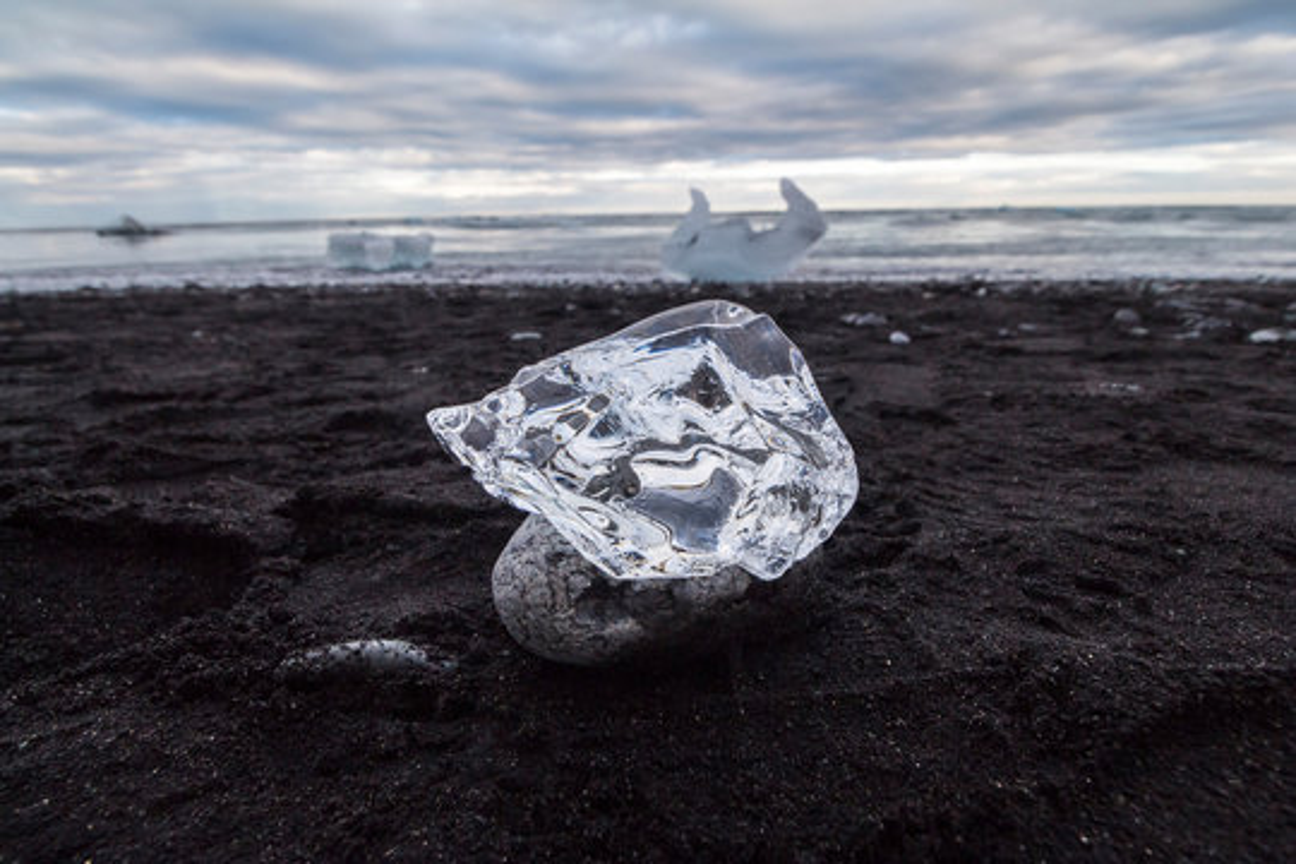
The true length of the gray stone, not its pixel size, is 18.8 cm.
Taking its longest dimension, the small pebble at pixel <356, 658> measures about 9.3 cm.
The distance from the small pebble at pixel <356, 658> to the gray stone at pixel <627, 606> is 17.8 cm.
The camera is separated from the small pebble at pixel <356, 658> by 56.8 cm.
